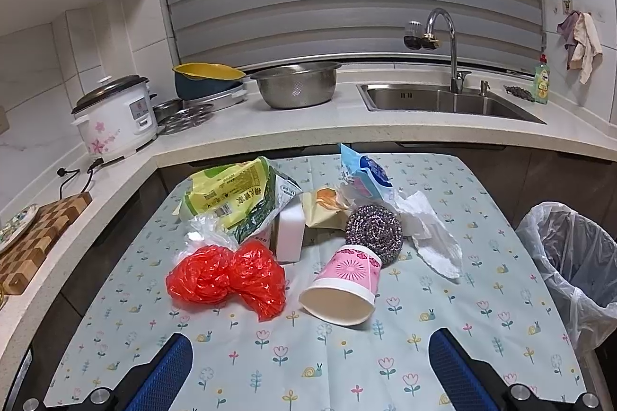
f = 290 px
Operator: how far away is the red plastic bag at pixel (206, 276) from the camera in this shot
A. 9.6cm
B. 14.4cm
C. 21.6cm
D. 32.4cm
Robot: D.
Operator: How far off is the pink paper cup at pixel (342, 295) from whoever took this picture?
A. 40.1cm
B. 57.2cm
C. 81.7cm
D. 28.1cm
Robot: D.
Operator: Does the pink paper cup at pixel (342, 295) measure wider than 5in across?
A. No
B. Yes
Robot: A.
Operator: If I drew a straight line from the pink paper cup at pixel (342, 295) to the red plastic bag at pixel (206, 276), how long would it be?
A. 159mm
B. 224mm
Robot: A.
